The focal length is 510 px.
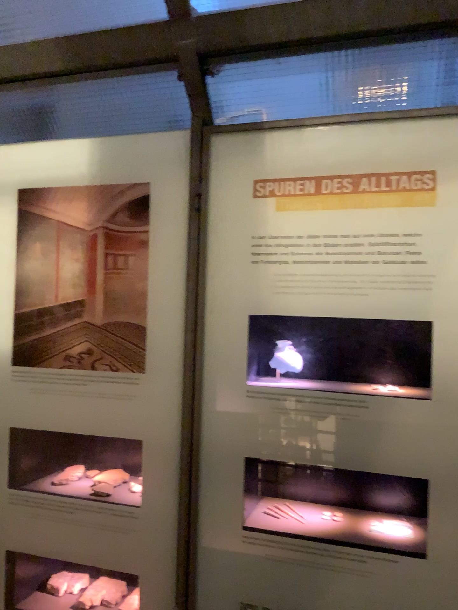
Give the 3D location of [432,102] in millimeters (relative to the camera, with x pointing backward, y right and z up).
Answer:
(-1002, 401, 386)

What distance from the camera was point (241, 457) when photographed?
1079mm

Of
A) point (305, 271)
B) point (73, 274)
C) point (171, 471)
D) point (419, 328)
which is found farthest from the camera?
point (73, 274)

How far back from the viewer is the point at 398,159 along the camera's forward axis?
1010 millimetres

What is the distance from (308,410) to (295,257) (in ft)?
1.03

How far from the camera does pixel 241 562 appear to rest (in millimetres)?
1068

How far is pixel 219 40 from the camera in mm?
1005

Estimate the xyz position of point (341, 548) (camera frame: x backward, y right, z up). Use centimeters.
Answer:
(-102, 23, -50)

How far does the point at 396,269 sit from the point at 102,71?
2.47ft

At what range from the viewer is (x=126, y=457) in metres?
1.39

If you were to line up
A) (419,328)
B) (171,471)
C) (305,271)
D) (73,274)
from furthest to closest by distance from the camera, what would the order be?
1. (73,274)
2. (171,471)
3. (305,271)
4. (419,328)

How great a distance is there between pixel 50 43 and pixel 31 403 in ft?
2.70

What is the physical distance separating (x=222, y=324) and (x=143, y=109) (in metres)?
0.52

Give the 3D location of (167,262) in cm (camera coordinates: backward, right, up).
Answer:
(-115, -14, 8)

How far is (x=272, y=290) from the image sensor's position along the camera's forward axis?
3.52 ft

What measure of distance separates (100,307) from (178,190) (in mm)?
330

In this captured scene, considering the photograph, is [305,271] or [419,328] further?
[305,271]

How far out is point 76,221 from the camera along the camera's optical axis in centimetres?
123

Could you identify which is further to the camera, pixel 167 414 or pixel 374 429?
pixel 167 414

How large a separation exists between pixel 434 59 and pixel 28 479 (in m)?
1.34

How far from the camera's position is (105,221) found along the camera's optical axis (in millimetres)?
1207

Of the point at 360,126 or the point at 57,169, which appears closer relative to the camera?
the point at 360,126

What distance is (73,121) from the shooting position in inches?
47.8
